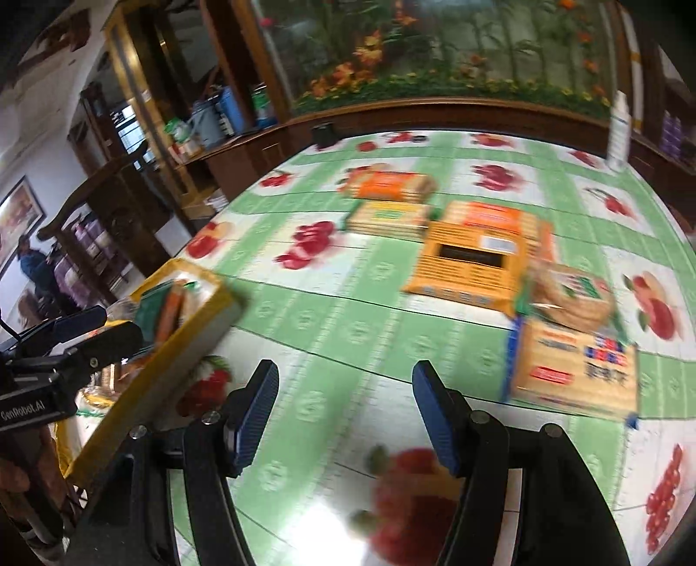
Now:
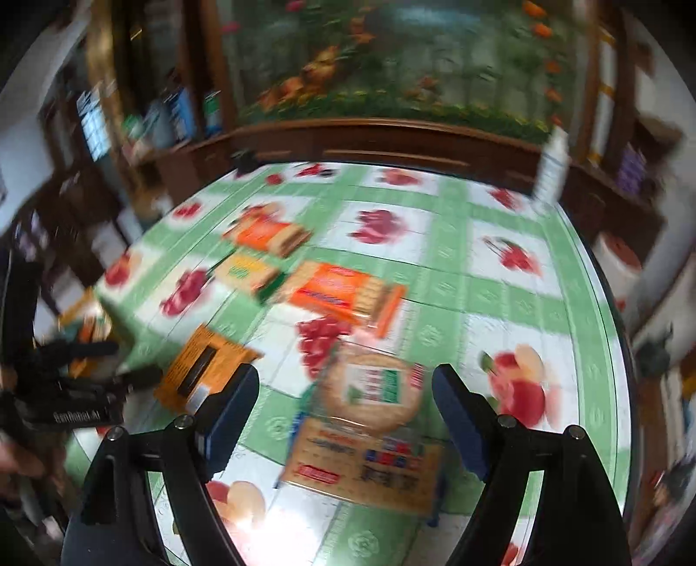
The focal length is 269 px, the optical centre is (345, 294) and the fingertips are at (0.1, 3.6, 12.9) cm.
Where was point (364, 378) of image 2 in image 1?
[568, 281]
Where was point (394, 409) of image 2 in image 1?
[601, 304]
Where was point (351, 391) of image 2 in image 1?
[565, 288]
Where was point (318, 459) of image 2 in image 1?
[548, 360]
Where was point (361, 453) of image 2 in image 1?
[582, 351]
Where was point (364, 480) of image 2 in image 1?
[589, 376]
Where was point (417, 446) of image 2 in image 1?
[618, 343]
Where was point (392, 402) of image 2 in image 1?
[598, 299]
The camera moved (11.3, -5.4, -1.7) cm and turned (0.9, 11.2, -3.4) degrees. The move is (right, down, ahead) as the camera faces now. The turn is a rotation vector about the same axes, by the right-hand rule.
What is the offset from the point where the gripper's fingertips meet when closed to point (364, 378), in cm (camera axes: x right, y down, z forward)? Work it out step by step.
In image 1: (568, 281)
Lens distortion: too large to triangulate
Estimated depth ≈ 18.7 cm
Right of the camera ≈ 1.4 cm
Down from the camera ≈ 6.1 cm
From the fingertips = (right, down, depth) − fingertips = (1.4, 6.1, 18.7) − (0.1, 3.6, 12.9) = (1.3, 2.5, 5.8) cm
If I closed now, would that point be between the fingertips? no
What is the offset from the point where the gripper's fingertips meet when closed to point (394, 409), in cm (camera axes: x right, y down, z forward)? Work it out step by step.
In image 1: (601, 304)
Lens distortion: too large to triangulate
Estimated depth ≈ 17.3 cm
Right of the camera ≈ 3.4 cm
Down from the camera ≈ 8.0 cm
From the fingertips = (right, down, depth) − fingertips = (3.4, 8.0, 17.3) − (0.1, 3.6, 12.9) = (3.3, 4.4, 4.4) cm
If I closed now, would that point be between the fingertips? no
